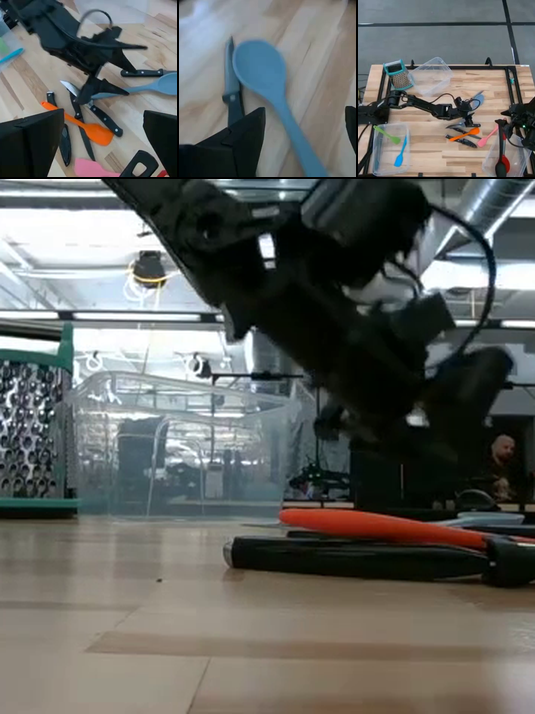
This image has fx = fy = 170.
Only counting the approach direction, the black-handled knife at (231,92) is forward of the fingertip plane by 7.3 centimetres.
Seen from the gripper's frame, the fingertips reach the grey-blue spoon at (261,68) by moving 4.5 centimetres left, 0.9 centimetres up and 8.8 centimetres forward.
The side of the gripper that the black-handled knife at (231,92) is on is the left.
